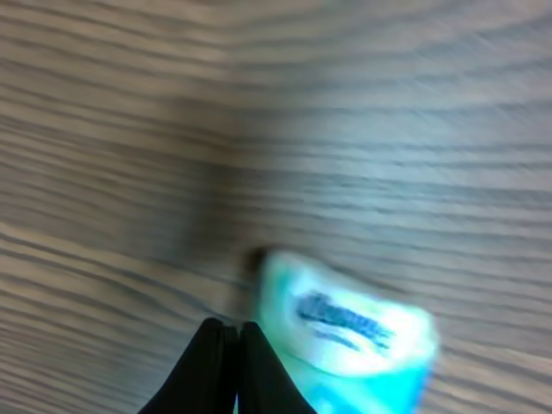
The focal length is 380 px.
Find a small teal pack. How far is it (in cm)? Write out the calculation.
Location: (346, 333)
Opposite edges: (249, 305), (423, 385)
Size in pixels = sqrt((423 - 249)^2 + (385 - 305)^2) = 192 px
Physical size ≈ 5.9 cm
Distance = focal length * physical size / size in pixels = 380 * 5.9 / 192 = 11.7 cm
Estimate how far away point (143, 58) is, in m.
0.140
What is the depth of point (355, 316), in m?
0.109
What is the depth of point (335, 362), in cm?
10.6
